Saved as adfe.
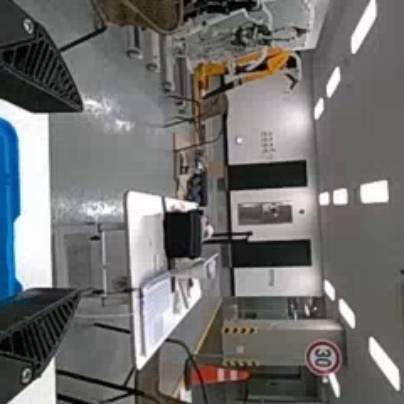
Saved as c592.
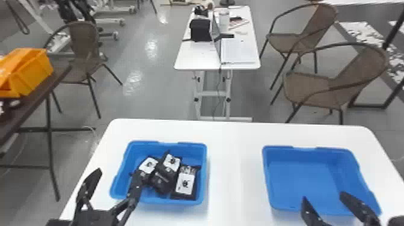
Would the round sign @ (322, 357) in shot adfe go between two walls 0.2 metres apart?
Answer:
No.
